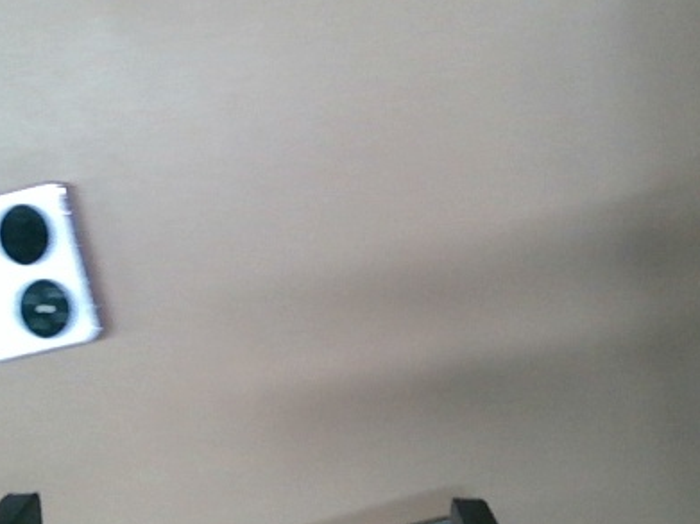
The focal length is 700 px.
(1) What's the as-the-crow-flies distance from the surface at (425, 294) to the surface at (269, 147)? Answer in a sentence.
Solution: The surface at (269, 147) lies at a distance from the surface at (425, 294) of about 11.5 cm.
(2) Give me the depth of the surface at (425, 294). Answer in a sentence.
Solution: The distance between the lens and the surface at (425, 294) is 38.0 cm.
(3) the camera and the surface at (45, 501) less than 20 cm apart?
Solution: no
